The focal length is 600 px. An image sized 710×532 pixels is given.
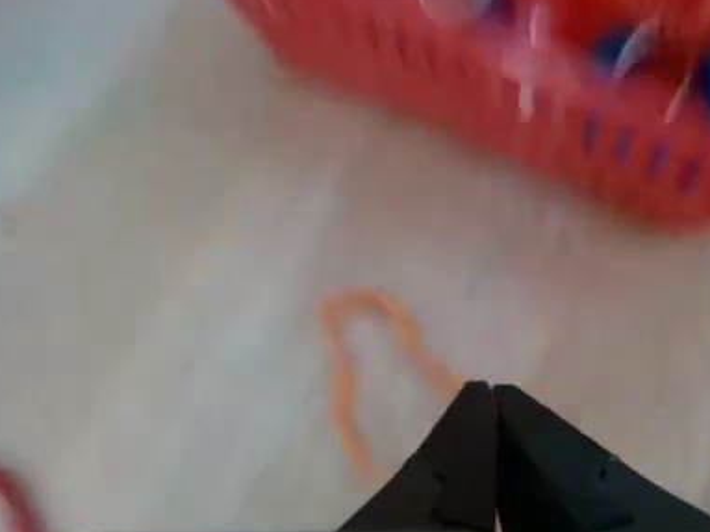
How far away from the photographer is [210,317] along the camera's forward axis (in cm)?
15.4

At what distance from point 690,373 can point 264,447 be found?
0.103m

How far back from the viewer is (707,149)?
3.77 inches

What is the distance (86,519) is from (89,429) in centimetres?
2.1

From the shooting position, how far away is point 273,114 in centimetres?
17.0

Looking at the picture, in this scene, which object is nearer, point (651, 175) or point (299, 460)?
point (651, 175)

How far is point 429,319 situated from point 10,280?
10.7 centimetres

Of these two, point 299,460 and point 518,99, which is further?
point 299,460

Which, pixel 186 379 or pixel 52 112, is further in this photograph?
pixel 52 112

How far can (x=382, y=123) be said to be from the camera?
0.164m

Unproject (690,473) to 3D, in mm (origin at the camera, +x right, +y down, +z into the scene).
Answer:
(77, 48, 127)

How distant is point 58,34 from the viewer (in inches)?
7.33

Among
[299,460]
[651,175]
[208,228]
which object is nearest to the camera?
[651,175]

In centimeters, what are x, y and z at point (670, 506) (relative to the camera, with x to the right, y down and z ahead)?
(3.3, 2.5, 5.7)

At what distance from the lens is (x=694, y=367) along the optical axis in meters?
0.134

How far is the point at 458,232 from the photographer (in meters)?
0.152

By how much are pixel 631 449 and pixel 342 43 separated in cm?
11.4

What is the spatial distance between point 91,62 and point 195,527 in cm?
12.9

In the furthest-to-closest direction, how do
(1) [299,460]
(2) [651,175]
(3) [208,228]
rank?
(3) [208,228], (1) [299,460], (2) [651,175]

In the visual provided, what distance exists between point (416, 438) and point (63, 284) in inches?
3.82

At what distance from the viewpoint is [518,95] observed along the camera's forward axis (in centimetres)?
11.6

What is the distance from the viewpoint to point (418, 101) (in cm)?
14.9

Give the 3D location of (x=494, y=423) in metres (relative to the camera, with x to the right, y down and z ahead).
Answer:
(0.020, 0.023, 0.084)
